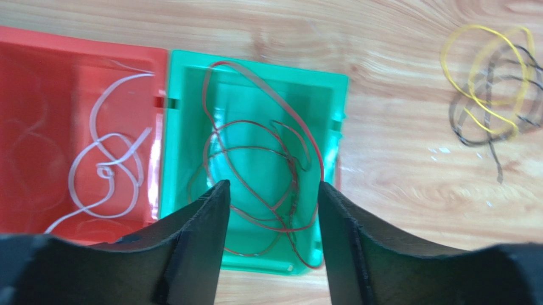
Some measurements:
Query: Is the straight-line separation between the red bin near 39,114 and the gripper's fingertips at most 10 cm?
Result: Nope
Query: From the camera's view, to reach the red bin near 39,114, which way must the green bin near 191,108 travel horizontally?
Result: Left
Query: Along the gripper's pointing axis, does a displacement of 5 cm leave the fingertips short of the plane level with the green bin near 191,108?
Result: Yep
